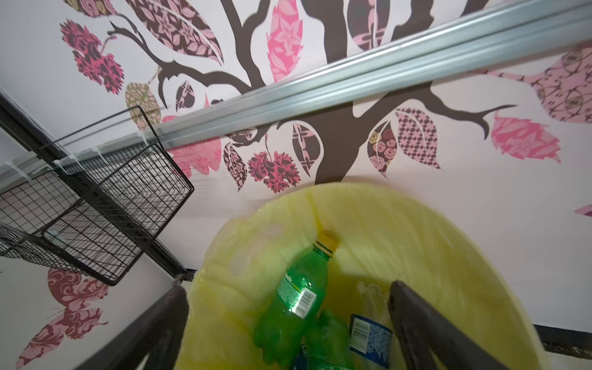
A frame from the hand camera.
- range to the yellow cap from gripper tips (millimetres): 213
- the bottle at (x=290, y=314) horizontal offset from tool tip (millimetres; count left as positive): -6
- the yellow bag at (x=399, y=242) side relative to gripper (left/right): right
- the bottle at (x=290, y=314) up/down from approach axis (gripper frame) (millimetres; count down as positive): 171
- the yellow bag depth along approach from the fingertips (millimetres): 123
